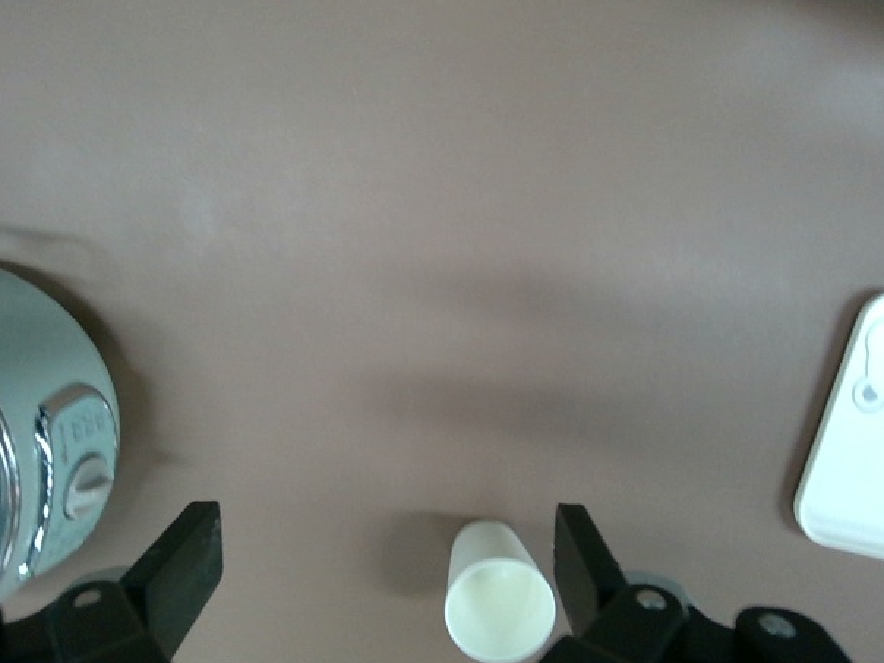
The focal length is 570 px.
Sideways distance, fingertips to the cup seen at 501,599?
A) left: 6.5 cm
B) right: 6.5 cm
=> B
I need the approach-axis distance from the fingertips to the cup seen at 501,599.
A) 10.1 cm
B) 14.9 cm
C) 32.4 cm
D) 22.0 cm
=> D
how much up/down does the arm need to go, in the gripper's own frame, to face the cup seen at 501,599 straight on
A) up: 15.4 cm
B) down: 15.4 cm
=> B
